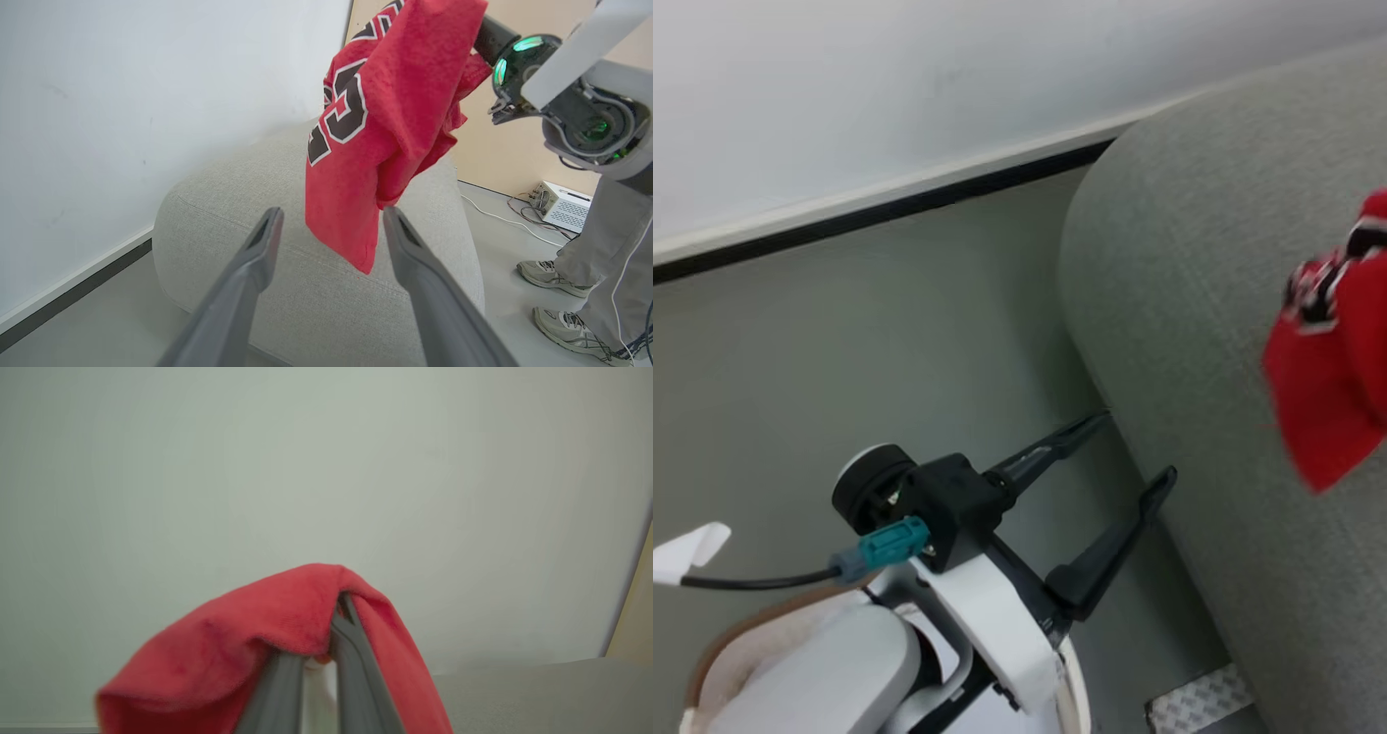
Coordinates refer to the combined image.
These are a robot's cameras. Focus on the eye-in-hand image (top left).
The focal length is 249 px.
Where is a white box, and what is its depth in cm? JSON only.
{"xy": [561, 204], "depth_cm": 123.3}
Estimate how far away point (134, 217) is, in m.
0.594
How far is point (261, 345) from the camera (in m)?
0.413
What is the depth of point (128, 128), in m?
0.506
